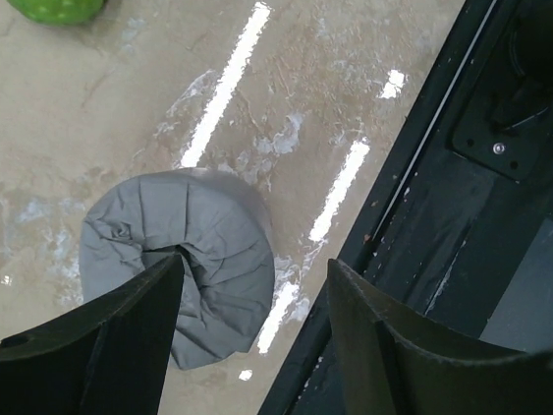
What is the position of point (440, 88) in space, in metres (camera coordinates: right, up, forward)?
(0.131, 0.094, 0.303)

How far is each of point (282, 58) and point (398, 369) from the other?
27.4 centimetres

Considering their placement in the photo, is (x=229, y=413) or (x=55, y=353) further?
(x=229, y=413)

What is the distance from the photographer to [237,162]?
305mm

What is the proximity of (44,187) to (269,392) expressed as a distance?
0.823 feet

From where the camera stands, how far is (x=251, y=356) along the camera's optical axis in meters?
0.322

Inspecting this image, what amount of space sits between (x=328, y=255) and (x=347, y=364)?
208 mm

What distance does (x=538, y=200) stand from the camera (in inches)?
12.10

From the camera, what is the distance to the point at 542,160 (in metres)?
0.304

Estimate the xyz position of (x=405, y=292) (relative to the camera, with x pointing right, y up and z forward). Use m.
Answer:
(0.105, -0.070, 0.314)

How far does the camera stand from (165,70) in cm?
29.7

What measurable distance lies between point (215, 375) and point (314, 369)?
8.4 cm

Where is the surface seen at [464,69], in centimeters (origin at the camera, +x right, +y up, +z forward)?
(14.8, 10.9, 30.0)

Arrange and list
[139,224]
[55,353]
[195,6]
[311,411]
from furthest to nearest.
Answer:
[311,411] > [195,6] > [139,224] > [55,353]

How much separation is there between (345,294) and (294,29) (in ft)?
0.813

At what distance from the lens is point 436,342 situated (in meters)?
0.072

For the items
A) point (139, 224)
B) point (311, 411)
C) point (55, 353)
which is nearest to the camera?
point (55, 353)

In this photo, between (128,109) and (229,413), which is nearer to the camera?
(128,109)

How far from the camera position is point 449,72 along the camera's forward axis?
30.2cm

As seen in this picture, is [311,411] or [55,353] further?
[311,411]

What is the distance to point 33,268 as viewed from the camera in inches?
12.19

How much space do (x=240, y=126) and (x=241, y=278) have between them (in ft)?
0.478

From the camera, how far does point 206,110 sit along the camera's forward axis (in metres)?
0.301
